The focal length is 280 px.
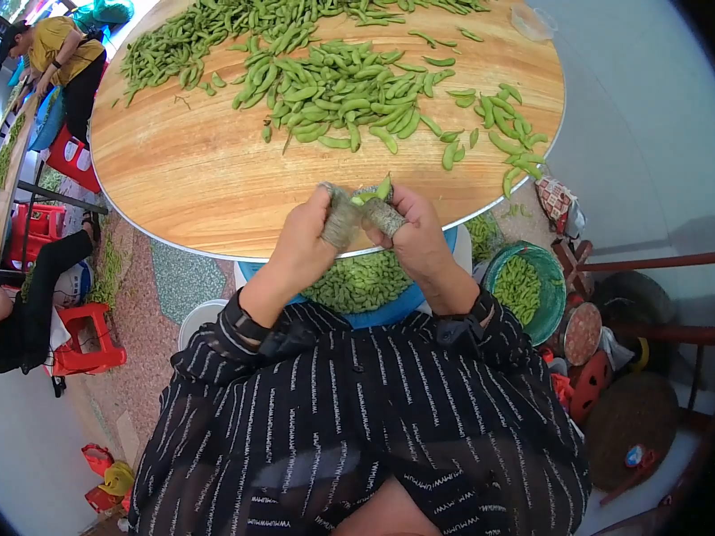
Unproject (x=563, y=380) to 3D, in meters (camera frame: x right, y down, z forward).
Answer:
(0.739, 0.405, 0.709)

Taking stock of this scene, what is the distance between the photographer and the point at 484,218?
1.075m

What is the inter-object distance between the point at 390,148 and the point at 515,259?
2.295 feet

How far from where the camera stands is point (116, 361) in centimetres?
106.2

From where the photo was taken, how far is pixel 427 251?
240 millimetres

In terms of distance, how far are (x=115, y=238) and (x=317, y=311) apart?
148.2 centimetres

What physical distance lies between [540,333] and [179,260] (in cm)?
150.0

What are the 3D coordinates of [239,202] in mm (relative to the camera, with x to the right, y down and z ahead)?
(-155, -85, 330)

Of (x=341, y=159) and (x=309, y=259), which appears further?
(x=341, y=159)

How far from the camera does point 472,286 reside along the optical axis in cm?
26.8

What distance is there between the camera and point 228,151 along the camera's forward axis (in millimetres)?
332

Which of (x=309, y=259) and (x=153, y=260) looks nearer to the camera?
(x=309, y=259)

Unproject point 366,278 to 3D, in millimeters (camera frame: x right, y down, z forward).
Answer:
(17, 20, 529)

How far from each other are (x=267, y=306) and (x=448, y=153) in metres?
0.286

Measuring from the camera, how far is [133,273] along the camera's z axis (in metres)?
1.093

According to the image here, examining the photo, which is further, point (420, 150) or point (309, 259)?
point (420, 150)

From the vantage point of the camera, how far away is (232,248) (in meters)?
0.328

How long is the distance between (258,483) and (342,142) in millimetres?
362

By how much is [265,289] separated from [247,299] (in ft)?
0.085

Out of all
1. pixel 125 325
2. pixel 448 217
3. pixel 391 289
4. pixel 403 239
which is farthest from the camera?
pixel 125 325

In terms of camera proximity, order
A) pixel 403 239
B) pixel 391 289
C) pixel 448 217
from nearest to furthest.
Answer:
pixel 403 239
pixel 448 217
pixel 391 289

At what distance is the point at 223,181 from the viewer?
332 mm

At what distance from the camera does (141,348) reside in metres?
1.085
